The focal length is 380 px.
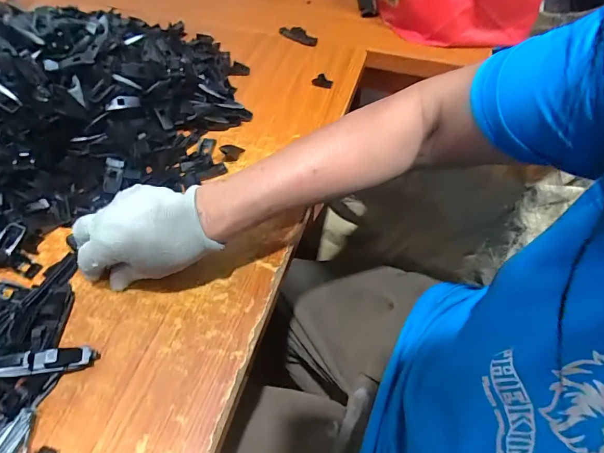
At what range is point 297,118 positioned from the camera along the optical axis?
543 millimetres

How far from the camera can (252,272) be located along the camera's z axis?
1.255ft

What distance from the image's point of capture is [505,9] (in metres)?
0.62

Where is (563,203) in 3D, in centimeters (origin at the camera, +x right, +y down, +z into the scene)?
(29.9, -2.6, 45.2)

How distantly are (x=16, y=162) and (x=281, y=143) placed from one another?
0.994ft

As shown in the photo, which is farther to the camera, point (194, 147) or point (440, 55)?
point (440, 55)

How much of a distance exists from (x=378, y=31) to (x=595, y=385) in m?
0.65

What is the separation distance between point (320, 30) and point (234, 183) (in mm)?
486

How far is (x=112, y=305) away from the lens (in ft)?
1.16

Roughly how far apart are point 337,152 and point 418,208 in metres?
0.24

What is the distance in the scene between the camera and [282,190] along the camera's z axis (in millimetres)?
328

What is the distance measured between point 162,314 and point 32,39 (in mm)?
346

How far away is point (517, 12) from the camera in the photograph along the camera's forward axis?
0.63m

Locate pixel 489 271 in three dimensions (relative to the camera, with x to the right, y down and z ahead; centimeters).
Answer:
(25.7, 6.2, 53.9)

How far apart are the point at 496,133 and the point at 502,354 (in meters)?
0.16

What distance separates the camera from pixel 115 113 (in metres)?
0.44

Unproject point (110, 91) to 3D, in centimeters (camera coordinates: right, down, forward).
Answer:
(-22.7, -16.0, 43.1)

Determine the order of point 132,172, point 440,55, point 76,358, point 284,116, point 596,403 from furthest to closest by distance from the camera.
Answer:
point 440,55 > point 284,116 > point 132,172 > point 76,358 > point 596,403

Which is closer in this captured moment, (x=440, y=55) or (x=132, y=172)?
(x=132, y=172)

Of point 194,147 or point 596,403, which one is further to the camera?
point 194,147

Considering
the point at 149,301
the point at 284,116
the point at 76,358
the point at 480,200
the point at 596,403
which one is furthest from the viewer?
the point at 284,116

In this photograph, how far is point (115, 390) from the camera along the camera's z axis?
0.31 metres

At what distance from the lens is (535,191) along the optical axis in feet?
1.40
